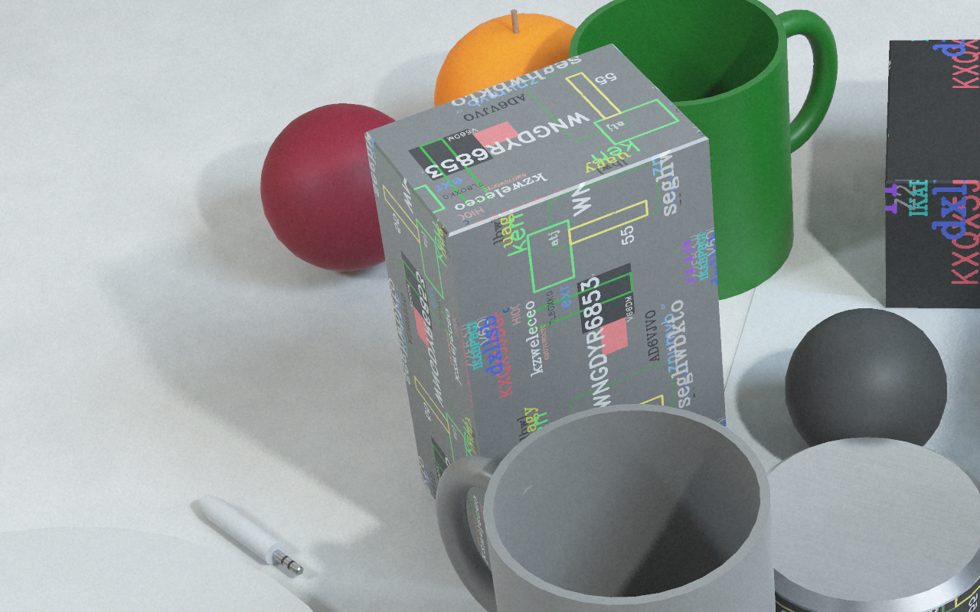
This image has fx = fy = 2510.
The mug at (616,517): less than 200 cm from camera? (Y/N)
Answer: Y
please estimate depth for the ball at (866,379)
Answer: The range from the camera to the ball at (866,379) is 85.9 cm.
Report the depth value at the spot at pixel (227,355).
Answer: The camera is separated from the spot at pixel (227,355) by 98.4 cm.
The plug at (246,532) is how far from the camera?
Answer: Along the camera's viewing axis, the plug at (246,532) is 89.4 cm out.
